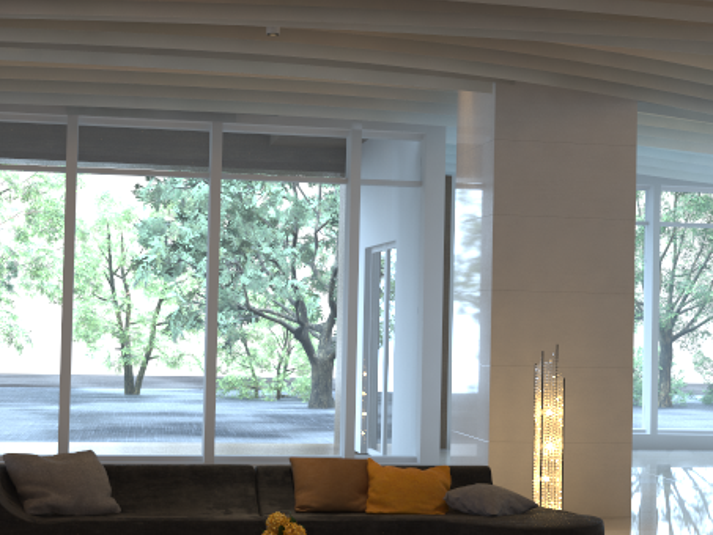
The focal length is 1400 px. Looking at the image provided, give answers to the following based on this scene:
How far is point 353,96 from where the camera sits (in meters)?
13.0

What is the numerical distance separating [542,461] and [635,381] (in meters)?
8.34

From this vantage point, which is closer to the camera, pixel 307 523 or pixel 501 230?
pixel 307 523

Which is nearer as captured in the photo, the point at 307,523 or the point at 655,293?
the point at 307,523

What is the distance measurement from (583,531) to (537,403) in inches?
71.7

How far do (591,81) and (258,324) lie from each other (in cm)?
433

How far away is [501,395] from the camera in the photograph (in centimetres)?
1149

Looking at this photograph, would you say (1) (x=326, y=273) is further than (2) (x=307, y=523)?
Yes

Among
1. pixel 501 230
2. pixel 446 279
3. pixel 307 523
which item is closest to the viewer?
pixel 307 523

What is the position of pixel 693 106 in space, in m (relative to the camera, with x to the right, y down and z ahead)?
(2.95, -1.41, 12.19)

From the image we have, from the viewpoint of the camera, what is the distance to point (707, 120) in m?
12.9

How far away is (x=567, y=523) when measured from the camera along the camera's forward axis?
8.88 meters

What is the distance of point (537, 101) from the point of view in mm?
11641

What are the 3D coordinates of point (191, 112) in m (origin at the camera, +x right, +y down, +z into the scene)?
(-1.59, -1.50, 13.50)

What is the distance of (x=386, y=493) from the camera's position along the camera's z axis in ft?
30.6

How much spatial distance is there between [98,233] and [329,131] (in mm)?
2491

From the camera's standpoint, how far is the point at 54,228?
44.3 ft

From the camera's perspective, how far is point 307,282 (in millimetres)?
13929

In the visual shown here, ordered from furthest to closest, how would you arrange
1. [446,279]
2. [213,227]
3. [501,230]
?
[446,279] > [213,227] > [501,230]

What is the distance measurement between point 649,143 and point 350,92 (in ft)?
11.9

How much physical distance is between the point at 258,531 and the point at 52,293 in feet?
17.8

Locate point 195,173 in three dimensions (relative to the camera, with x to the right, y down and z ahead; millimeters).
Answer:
(-1570, -916, 13685)

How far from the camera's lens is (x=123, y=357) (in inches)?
534
